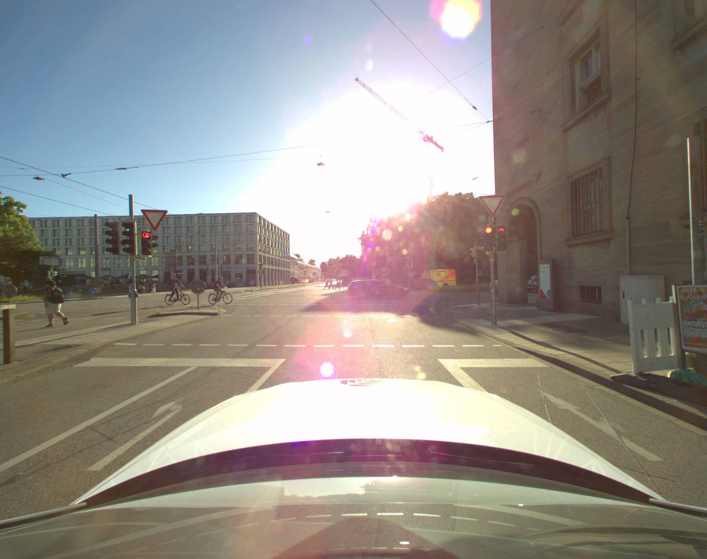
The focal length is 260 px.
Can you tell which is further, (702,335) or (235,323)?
(235,323)

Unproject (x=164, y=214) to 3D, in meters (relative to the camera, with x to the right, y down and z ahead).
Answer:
(-6.76, -2.18, 9.23)

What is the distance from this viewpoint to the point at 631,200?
23.7ft

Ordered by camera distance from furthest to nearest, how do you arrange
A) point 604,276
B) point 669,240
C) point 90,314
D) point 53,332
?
point 90,314, point 53,332, point 604,276, point 669,240

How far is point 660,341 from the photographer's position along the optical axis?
3681 millimetres

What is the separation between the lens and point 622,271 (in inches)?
297

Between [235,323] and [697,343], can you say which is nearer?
[697,343]

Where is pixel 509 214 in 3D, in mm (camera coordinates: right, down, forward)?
(7503, -3132, 13163)

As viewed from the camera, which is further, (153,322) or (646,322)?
(153,322)

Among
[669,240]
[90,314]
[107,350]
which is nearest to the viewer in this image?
[107,350]

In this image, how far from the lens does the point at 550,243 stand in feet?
34.2

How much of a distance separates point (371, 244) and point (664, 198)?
141 feet

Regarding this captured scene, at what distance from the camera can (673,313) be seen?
12.0ft

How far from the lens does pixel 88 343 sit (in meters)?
6.52

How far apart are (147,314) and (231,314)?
4.99 metres

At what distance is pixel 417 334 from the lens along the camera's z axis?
761 centimetres

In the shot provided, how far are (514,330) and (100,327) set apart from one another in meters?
13.0

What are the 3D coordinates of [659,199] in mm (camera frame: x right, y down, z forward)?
(7463, -1919, 6555)

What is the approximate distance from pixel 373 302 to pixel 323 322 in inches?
333

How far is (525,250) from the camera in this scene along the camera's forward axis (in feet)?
45.0

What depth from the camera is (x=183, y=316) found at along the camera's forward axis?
11.0 meters

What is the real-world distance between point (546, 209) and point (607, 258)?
3357mm

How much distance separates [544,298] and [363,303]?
981cm
